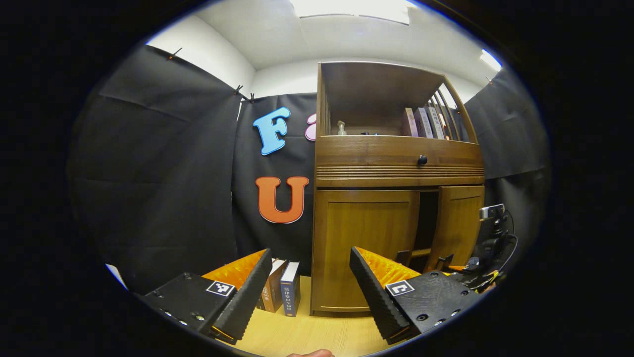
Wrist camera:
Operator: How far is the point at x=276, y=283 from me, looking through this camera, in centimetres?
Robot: About 41.6 cm from the camera.
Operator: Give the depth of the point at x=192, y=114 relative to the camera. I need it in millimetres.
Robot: About 546 mm.
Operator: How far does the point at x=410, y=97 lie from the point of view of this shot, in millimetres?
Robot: That's 621 mm.
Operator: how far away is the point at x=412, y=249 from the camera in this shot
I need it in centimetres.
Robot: Roughly 33.9 cm.
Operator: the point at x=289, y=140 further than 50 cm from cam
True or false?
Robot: true
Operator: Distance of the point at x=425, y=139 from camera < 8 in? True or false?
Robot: false
